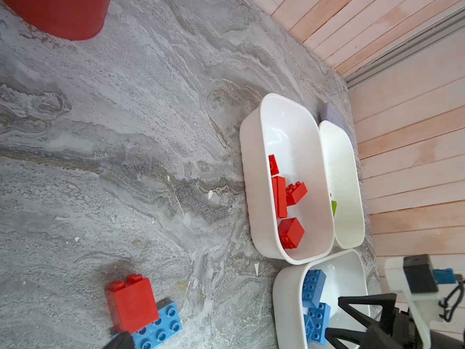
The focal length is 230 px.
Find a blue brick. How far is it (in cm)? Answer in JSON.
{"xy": [315, 276], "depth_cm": 43.0}
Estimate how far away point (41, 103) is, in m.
0.209
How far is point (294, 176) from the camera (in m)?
0.465
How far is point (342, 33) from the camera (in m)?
0.628
